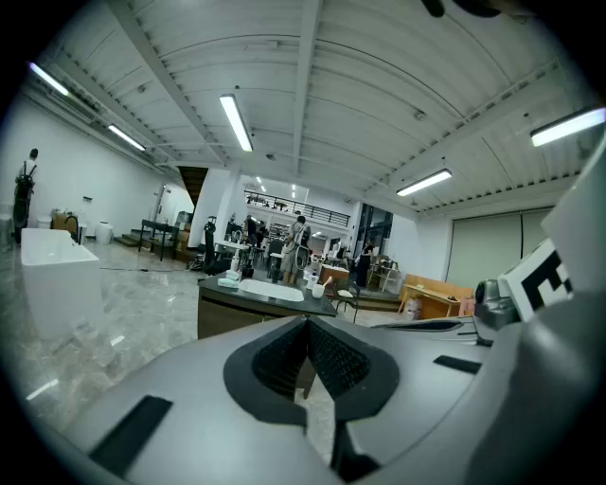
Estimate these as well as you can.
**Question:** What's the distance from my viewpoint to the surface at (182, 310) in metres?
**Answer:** 1.35

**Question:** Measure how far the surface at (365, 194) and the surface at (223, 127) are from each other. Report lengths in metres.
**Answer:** 3.57

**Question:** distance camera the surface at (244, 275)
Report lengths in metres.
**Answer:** 1.06

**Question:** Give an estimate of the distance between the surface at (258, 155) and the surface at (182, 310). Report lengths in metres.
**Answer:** 3.32

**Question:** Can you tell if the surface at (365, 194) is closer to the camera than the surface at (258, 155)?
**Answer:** No.

